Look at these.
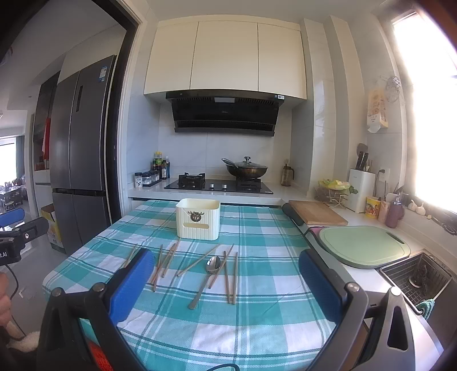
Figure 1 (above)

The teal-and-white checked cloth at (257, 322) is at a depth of 295 mm.
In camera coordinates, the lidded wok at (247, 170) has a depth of 1219 mm.
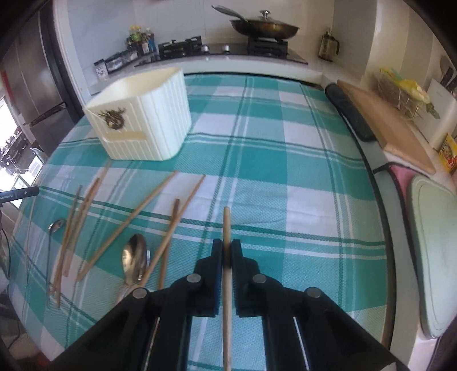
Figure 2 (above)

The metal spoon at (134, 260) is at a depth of 176 mm.
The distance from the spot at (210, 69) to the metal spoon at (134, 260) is 624 mm.
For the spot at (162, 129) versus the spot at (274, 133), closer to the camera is the spot at (162, 129).
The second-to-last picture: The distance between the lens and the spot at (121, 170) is 996 mm.
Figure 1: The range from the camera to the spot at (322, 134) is 1038 mm.
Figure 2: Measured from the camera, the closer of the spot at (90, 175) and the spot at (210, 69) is the spot at (90, 175).
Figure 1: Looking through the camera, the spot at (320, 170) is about 1103 mm away.
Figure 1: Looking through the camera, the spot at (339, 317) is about 54 mm away.
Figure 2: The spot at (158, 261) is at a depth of 193 mm.
